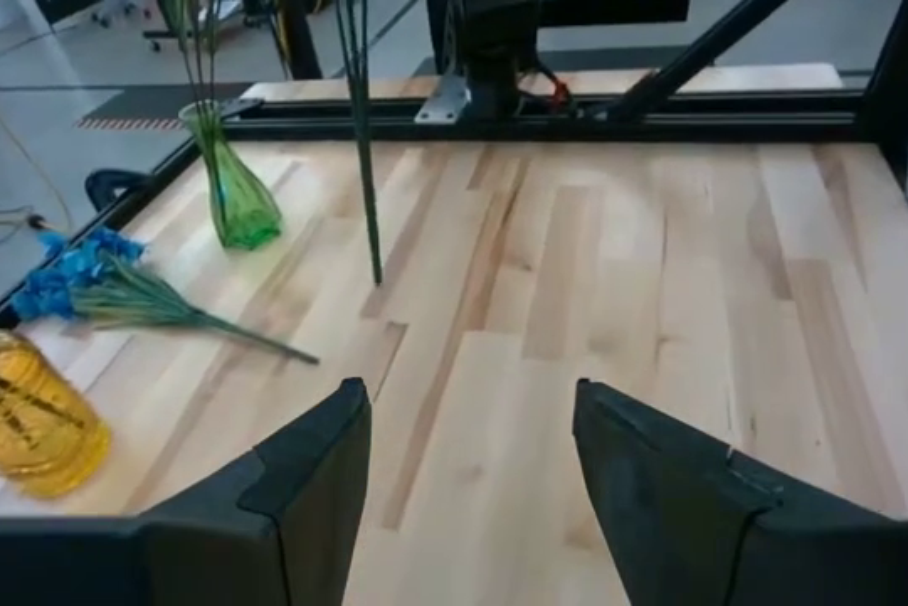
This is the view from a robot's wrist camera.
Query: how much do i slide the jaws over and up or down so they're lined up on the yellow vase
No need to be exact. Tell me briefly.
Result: Translate 26cm to the left and 10cm down.
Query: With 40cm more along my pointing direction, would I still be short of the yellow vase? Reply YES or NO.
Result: NO
